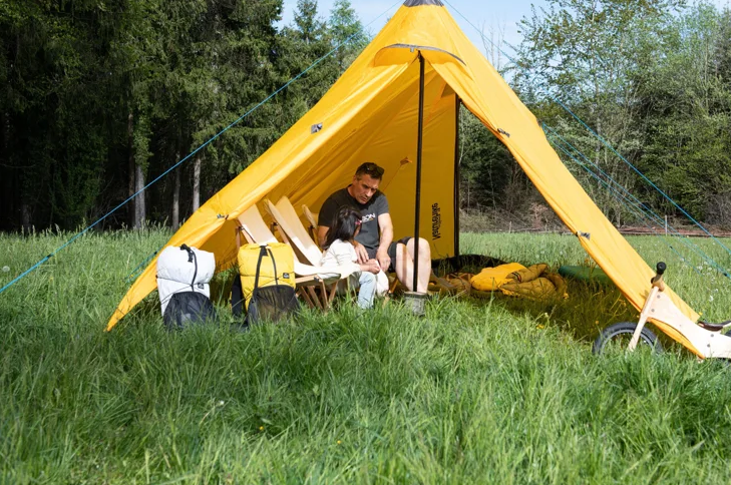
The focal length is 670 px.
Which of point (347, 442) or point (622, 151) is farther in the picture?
point (622, 151)

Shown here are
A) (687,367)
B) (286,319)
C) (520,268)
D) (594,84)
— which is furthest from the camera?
(594,84)

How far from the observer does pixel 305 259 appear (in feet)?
16.0

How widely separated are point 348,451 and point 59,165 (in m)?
14.5

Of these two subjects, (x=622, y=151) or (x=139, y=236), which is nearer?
(x=139, y=236)

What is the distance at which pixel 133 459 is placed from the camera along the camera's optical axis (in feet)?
6.88

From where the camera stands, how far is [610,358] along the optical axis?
302cm

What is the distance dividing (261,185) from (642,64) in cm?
1732

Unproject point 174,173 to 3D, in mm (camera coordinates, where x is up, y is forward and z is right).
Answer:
(1972, 19279, -5447)

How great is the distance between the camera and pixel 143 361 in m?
2.80

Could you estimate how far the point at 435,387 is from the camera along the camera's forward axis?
103 inches

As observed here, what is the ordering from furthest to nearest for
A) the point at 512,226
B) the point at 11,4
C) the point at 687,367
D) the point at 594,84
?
the point at 512,226 → the point at 594,84 → the point at 11,4 → the point at 687,367

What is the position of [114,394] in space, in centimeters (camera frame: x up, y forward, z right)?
(-55, 248, -91)

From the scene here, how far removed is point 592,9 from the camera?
17.4m

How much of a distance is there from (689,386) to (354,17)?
31.1 meters

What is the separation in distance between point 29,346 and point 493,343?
219 cm

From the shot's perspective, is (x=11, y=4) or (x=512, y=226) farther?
(x=512, y=226)

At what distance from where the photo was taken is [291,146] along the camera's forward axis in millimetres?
3861

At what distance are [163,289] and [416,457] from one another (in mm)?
2170

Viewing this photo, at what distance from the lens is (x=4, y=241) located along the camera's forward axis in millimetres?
6844

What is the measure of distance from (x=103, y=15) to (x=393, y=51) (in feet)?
27.8

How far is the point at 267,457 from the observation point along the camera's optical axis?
2042 millimetres

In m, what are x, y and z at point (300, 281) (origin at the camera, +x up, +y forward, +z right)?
(-0.23, 4.08, -0.39)
